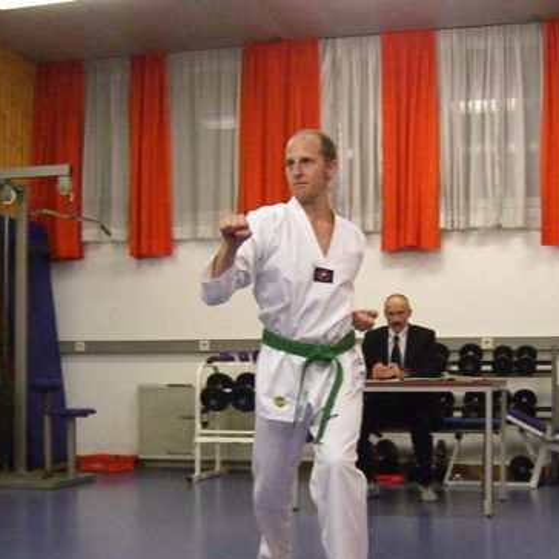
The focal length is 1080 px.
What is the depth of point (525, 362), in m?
7.527
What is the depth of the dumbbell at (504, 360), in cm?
765.0
